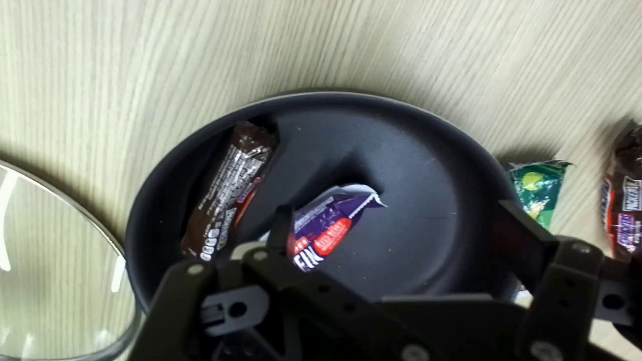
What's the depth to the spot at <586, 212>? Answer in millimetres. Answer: 306 mm.
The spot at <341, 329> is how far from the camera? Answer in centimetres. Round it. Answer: 8 cm.
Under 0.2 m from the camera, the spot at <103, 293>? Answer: No.
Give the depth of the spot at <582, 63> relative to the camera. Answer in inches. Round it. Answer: 10 in.
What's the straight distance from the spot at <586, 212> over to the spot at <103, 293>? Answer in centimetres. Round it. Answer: 45 cm.
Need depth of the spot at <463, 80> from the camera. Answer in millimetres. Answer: 253 mm.
